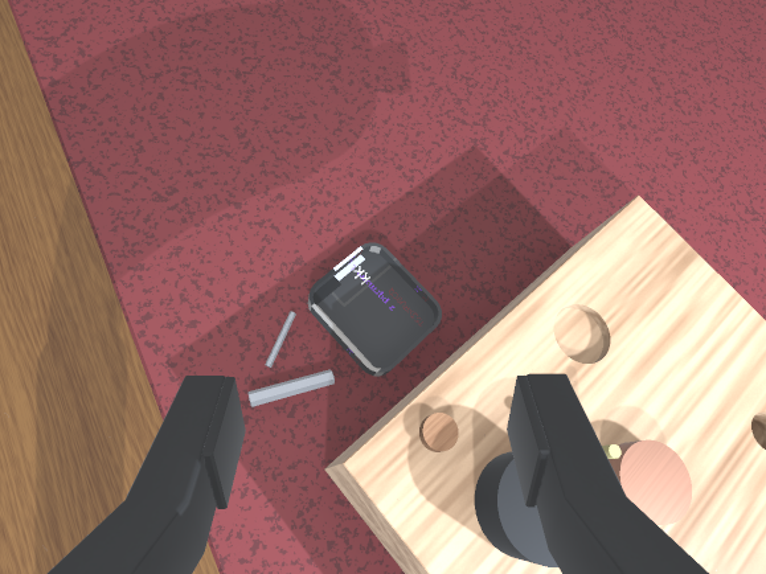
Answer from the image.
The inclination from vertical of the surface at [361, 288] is 90°.
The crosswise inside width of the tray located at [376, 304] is 0.06 meters.
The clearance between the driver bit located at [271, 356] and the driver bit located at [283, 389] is 0.01 meters.
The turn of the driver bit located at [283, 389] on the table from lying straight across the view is 18°.
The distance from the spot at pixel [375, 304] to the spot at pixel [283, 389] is 0.07 meters.
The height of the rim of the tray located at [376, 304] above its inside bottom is 0.01 meters.
